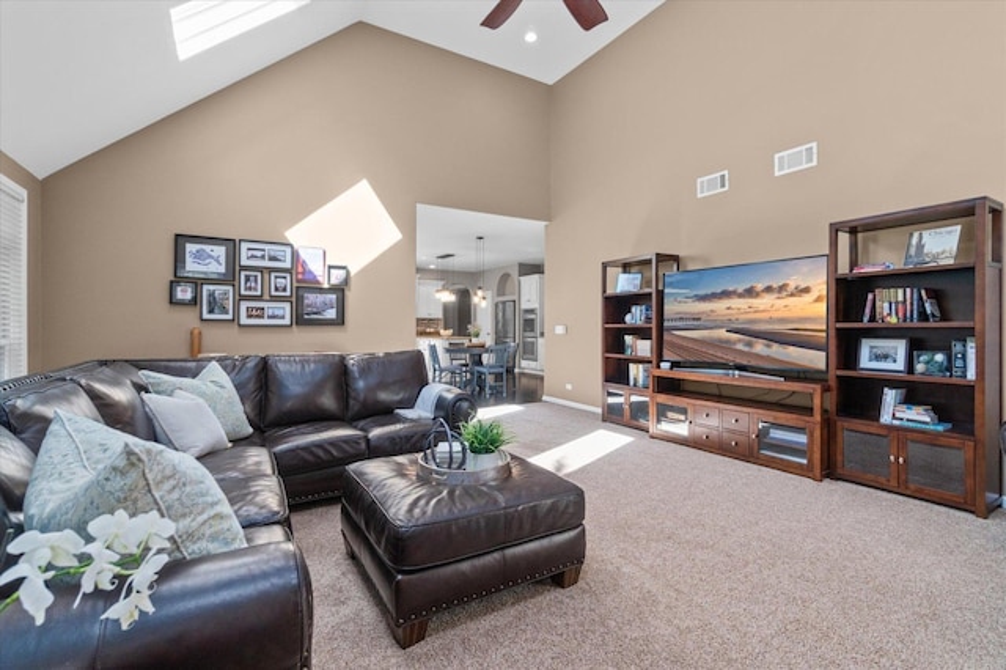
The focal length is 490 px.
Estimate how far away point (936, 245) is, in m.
3.188
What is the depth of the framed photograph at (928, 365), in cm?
319.1
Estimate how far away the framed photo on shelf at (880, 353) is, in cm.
345.5
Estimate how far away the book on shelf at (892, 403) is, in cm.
334.3
